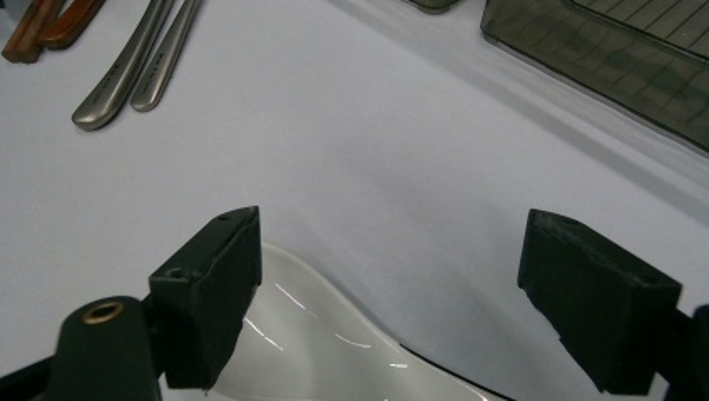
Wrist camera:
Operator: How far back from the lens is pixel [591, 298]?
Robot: Around 2.8 inches.
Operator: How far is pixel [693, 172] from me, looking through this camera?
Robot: Pixel [693, 172] sits about 5.3 inches away.
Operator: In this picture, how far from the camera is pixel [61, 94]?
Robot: The camera is 7.3 inches from pixel [61, 94].
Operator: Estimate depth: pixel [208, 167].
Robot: 6.0 inches or so.
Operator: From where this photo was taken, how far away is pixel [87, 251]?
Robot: Around 5.4 inches.
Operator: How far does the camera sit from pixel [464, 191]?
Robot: Roughly 5.4 inches.
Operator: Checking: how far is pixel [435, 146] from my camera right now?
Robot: I'd say 5.9 inches.
